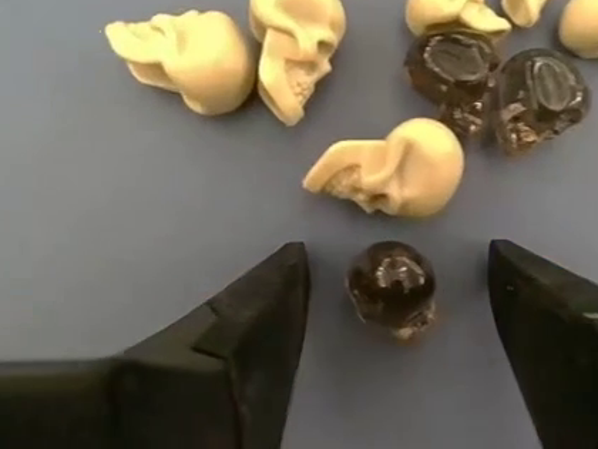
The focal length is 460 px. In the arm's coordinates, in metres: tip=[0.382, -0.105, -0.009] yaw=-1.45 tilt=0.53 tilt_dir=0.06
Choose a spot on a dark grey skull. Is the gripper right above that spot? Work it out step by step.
Dark grey skull: pixel (392, 285)
Going straight down, the gripper lands at: (395, 269)
Offset right in the picture ≈ -0.002 m
Offset up in the picture ≈ -0.004 m
Picture right, in the arm's axes = (cos(yaw), sin(yaw)) = (cos(-1.45), sin(-1.45)) = (0.121, -0.993)
Picture up, in the arm's axes = (-sin(yaw), cos(yaw)) = (0.993, 0.121)
Move = offset right · picture right + offset up · picture up = -0.002 · (0.121, -0.993) + (-0.004) · (0.993, 0.121) = (-0.004, 0.002) m
Target = tip + move = (0.382, -0.105) + (-0.004, 0.002) = (0.378, -0.103) m
Length of the move = √((-0.004)² + 0.002²) = 0.004 m
Lined up (within 0.02 m)? 0.004 < 0.02, so yes
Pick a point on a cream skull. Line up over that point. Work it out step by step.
Cream skull: pixel (386, 170)
Going straight down, the gripper lands at: (395, 269)
Offset right in the picture ≈ -0.004 m
Offset up in the picture ≈ 0.020 m
Picture right, in the arm's axes = (cos(yaw), sin(yaw)) = (cos(-1.45), sin(-1.45)) = (0.121, -0.993)
Picture up, in the arm's axes = (-sin(yaw), cos(yaw)) = (0.993, 0.121)
Move = offset right · picture right + offset up · picture up = -0.004 · (0.121, -0.993) + 0.020 · (0.993, 0.121) = (0.019, 0.006) m
Target = tip + move = (0.382, -0.105) + (0.019, 0.006) = (0.401, -0.099) m
Length of the move = √(0.019² + 0.006²) = 0.01992 m
Lined up before the move (within 0.02 m)? 0.01992 < 0.02, so yes
